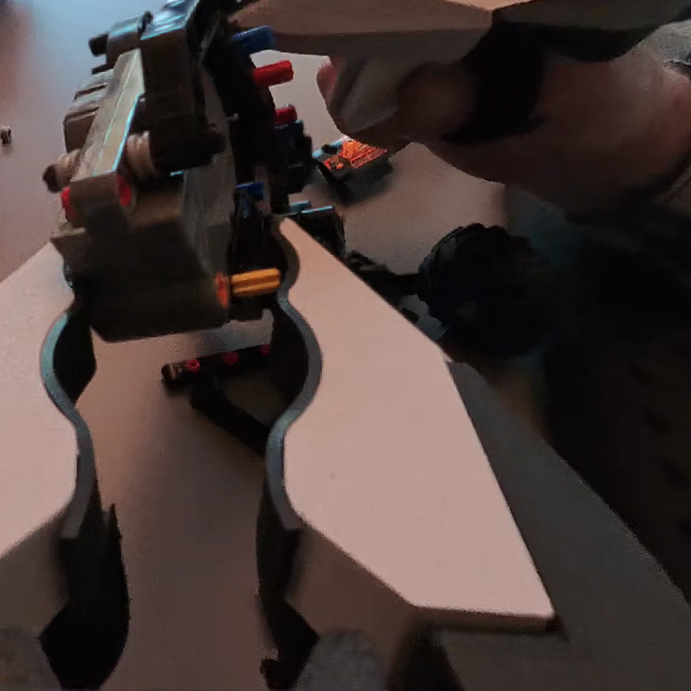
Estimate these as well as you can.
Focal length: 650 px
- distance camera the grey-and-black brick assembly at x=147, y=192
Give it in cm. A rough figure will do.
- 10 cm
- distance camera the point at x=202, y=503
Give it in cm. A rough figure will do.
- 22 cm
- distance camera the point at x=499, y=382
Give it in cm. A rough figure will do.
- 30 cm
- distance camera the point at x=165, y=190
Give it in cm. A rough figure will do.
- 10 cm
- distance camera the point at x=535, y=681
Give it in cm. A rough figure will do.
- 7 cm
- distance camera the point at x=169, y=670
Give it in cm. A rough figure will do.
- 19 cm
